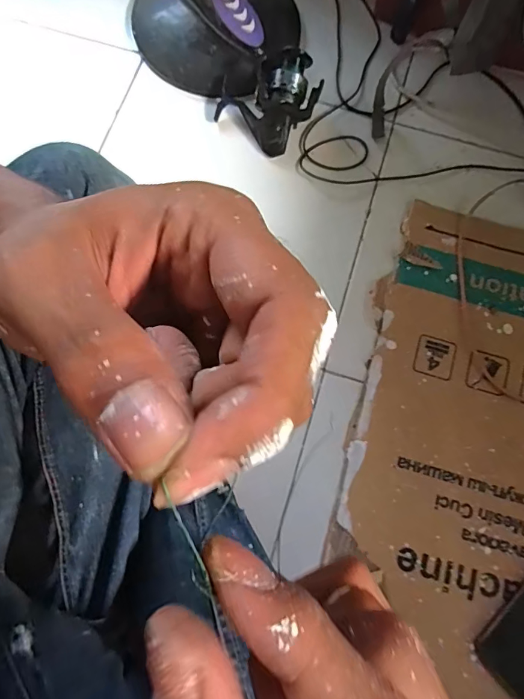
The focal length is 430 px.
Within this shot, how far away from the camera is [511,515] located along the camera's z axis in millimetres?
517

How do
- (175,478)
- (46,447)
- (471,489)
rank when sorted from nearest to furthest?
(175,478) → (46,447) → (471,489)

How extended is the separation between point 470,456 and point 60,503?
45.9cm

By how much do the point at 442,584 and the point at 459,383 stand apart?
239 millimetres

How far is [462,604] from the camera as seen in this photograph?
19.32 inches

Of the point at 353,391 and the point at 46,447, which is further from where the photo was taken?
the point at 353,391

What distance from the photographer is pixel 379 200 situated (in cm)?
62.0

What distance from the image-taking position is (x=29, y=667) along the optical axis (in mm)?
321

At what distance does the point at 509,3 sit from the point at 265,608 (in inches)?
24.76

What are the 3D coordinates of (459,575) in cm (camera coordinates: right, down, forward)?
(23.0, 26.3, 50.0)

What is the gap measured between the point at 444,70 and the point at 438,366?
1.556 feet

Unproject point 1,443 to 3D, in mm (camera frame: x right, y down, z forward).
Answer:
(-223, 81, 376)

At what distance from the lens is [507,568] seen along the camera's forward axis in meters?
0.51

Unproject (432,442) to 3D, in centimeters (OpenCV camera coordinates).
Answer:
(21.2, 11.6, 53.5)

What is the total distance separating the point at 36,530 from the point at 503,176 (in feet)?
2.52

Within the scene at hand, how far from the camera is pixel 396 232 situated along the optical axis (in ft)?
1.99

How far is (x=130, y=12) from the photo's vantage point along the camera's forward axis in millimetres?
719

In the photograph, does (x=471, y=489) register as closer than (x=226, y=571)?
No

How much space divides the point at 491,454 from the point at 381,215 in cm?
35.0

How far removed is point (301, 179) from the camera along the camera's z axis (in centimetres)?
62.8

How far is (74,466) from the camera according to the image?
369 mm

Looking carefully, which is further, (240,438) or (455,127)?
(455,127)

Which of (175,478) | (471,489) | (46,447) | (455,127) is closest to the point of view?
(175,478)
